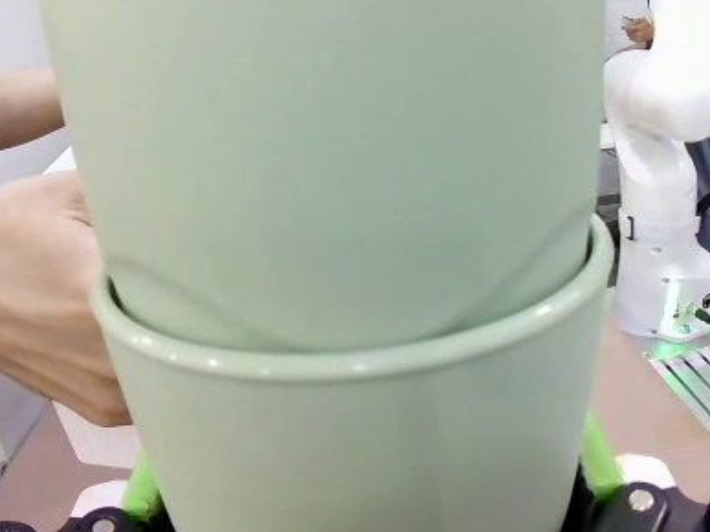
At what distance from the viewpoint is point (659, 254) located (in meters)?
0.869

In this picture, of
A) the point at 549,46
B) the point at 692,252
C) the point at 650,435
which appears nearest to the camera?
the point at 549,46

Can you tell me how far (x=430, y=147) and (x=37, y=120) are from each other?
0.625m

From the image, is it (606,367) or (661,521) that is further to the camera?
(606,367)

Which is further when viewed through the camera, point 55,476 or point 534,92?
point 55,476

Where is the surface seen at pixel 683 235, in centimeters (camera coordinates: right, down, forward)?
(46.1, -3.5, 85.8)

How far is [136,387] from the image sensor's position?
8.4cm

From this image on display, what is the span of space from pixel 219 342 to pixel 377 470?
24 mm

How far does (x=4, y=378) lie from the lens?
2.030 metres

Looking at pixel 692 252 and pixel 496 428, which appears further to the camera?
pixel 692 252

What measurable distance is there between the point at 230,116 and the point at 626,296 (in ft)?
3.129

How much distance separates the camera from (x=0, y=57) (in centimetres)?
226.6

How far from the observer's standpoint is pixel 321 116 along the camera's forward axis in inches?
2.48

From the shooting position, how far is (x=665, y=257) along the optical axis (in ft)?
2.851

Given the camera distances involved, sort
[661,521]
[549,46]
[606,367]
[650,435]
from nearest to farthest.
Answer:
1. [549,46]
2. [661,521]
3. [650,435]
4. [606,367]

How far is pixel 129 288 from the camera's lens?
0.080 metres

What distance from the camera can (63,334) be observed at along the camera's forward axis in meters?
0.239

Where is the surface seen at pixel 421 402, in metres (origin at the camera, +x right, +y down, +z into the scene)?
(0.007, 0.015, 0.073)

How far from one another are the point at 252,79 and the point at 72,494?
0.526 meters

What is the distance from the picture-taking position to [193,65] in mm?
62

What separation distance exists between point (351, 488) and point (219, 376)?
21 millimetres

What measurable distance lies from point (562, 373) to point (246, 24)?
0.190ft

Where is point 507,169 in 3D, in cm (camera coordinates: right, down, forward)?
(1.6, -1.0, 7.0)
